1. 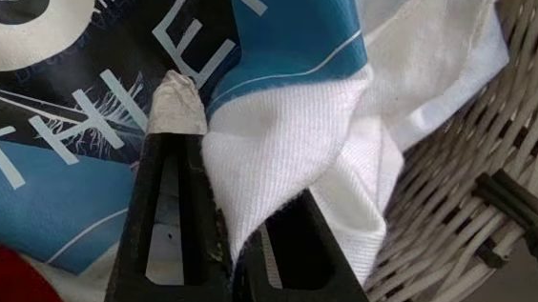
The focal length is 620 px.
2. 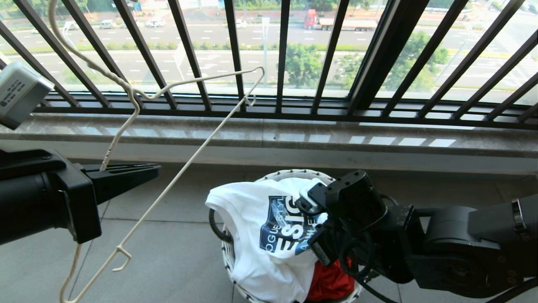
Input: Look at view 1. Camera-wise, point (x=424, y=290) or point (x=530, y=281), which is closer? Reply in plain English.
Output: Of the two, point (x=424, y=290) and point (x=530, y=281), the one nearest the camera is point (x=424, y=290).
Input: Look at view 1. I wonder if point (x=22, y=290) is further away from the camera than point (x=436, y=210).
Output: No
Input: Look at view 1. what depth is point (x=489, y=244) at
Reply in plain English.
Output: The camera depth at point (x=489, y=244) is 10.2 inches.
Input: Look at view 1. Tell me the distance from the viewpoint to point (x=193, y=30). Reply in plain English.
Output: The distance from the camera to point (x=193, y=30) is 4.7 inches.
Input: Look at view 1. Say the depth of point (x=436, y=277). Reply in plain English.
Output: Judging by eye, point (x=436, y=277) is 10.3 inches from the camera.
